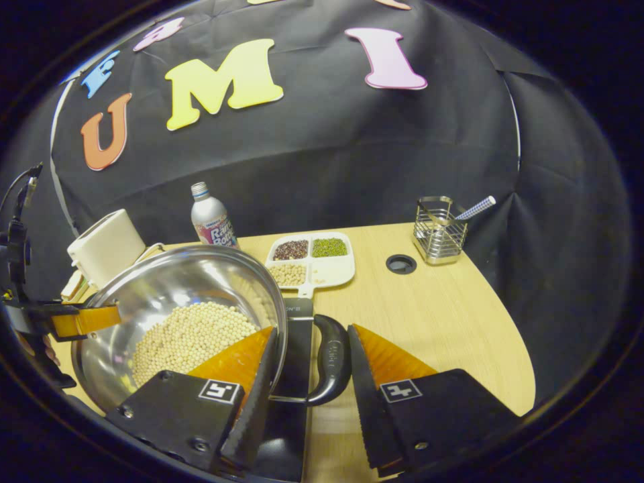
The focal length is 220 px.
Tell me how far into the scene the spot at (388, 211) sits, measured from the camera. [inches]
23.3
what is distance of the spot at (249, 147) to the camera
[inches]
19.5
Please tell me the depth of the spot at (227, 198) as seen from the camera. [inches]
22.6
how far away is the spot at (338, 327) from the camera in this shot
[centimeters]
12.9
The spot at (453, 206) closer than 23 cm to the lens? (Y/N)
N
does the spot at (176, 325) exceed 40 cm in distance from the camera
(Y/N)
N
